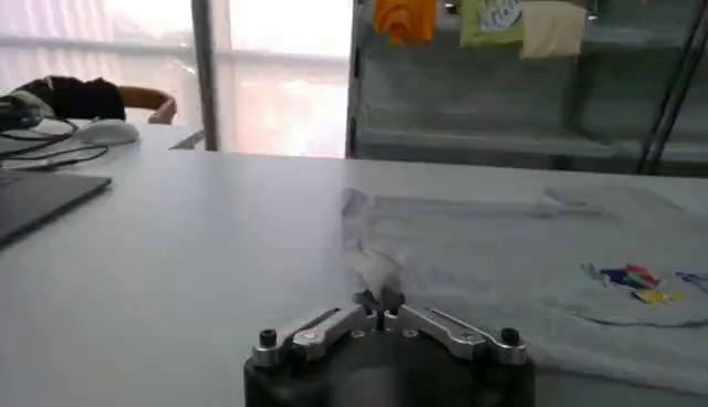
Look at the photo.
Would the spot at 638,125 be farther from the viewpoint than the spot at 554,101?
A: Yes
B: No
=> B
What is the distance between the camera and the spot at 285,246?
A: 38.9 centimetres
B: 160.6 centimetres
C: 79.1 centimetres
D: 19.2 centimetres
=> A
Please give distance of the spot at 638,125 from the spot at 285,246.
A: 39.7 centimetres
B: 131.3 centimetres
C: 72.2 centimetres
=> B
